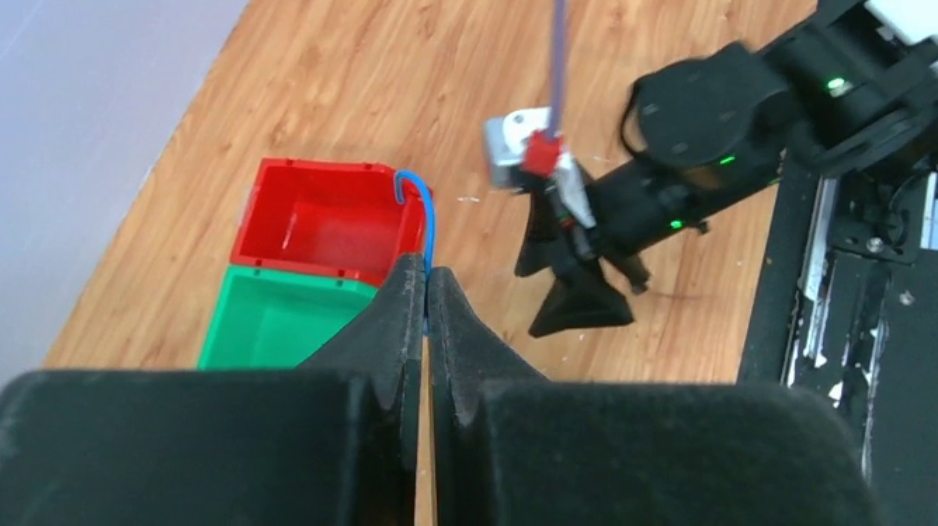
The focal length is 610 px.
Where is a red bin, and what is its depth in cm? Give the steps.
Location: (329, 227)
Endpoints: (247, 204), (422, 232)
Size in pixels = sqrt((422 - 247)**2 + (232 - 204)**2) = 177 px
True size ~ 18.4 cm
Depth = focal length * true size / size in pixels = 610 * 18.4 / 177 = 63.4 cm
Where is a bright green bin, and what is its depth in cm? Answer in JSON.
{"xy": [284, 309], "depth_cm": 65.5}
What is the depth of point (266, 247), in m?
0.652
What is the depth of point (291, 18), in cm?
82.6
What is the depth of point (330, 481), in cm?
3.4
